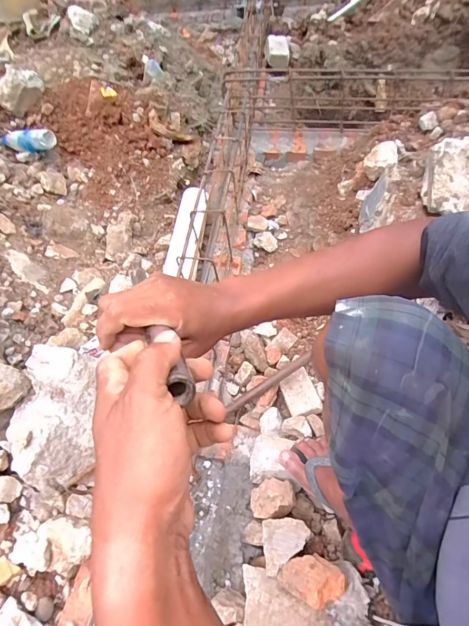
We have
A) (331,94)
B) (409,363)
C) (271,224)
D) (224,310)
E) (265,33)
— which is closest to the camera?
(409,363)

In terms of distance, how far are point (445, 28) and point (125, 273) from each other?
1.374 m

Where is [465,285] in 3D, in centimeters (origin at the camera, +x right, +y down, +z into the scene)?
(20.1, -2.3, 31.2)

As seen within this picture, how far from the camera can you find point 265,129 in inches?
54.62

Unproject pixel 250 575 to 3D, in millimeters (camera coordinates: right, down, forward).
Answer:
(26, 442, 598)

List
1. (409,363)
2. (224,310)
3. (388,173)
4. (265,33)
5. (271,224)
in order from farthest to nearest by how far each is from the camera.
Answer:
(265,33), (271,224), (388,173), (224,310), (409,363)

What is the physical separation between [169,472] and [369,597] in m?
0.544

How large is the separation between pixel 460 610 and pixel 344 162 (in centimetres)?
101.2

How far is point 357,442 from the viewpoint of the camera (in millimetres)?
326

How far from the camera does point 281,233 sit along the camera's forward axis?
1.107m

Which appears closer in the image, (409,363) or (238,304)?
(409,363)

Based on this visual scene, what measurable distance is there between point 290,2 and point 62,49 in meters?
1.481

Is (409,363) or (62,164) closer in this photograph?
(409,363)

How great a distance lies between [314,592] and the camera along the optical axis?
1.726ft

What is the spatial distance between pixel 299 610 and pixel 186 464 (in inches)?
21.22

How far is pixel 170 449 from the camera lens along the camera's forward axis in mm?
184

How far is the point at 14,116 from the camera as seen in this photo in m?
1.129

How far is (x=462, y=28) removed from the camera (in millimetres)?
1243

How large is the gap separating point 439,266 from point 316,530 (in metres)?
0.533

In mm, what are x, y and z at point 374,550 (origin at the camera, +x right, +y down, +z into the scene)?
(161, 273, 406)

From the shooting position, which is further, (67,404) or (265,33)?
(265,33)

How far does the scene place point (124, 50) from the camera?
1291 mm

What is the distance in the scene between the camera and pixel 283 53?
63.46 inches
